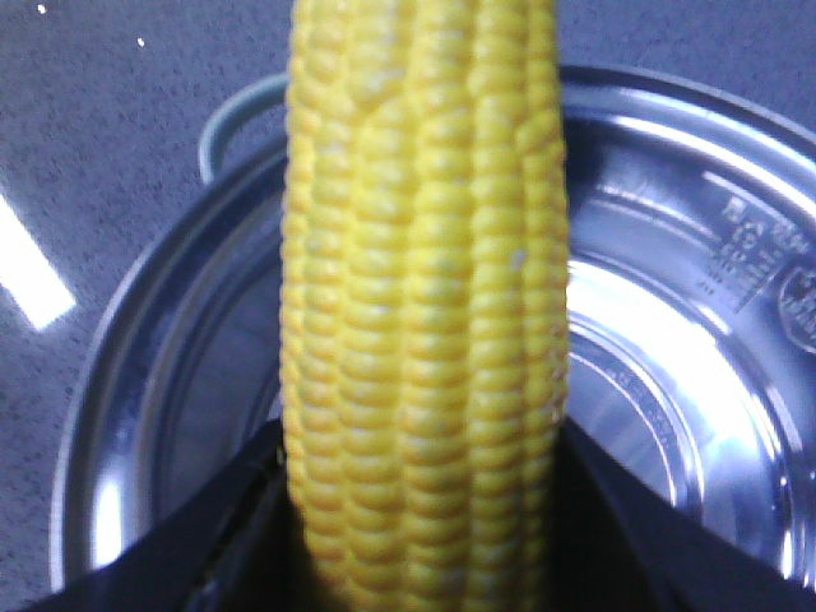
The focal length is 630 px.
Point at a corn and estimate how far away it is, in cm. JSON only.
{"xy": [423, 313], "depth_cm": 8.4}
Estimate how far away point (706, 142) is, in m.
0.192
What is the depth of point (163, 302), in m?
0.178
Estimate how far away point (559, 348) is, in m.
0.091
